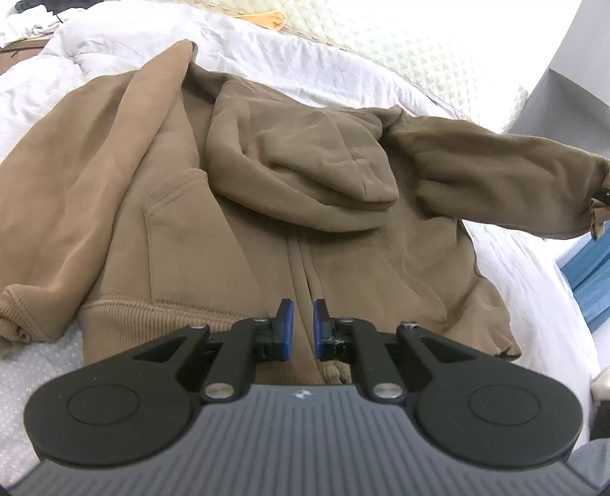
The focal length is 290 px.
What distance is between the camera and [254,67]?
24.10 inches

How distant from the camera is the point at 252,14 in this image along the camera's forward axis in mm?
784

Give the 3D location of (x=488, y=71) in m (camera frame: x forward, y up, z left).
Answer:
(1.061, 0.883, -0.905)

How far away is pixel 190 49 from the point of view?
16.09 inches

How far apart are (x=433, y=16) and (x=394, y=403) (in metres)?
1.391

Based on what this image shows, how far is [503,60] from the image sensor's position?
1042 millimetres

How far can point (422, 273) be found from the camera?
331 millimetres

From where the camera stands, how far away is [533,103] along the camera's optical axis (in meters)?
1.221

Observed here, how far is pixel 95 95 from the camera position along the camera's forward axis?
10.62 inches

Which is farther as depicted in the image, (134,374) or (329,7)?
(329,7)

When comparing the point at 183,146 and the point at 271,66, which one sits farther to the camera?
the point at 271,66

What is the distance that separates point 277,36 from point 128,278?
0.779 metres

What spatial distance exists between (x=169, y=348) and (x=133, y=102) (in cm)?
32.1

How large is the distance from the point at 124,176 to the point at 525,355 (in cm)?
60.6

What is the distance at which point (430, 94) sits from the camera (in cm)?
111.7

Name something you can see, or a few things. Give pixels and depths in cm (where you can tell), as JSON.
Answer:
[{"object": "hoodie", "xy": [236, 213]}, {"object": "white bed", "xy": [525, 289], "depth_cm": 53.5}]

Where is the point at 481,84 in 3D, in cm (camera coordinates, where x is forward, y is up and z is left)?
(110.9, 81.3, -86.9)

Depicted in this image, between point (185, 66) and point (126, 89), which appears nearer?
point (126, 89)
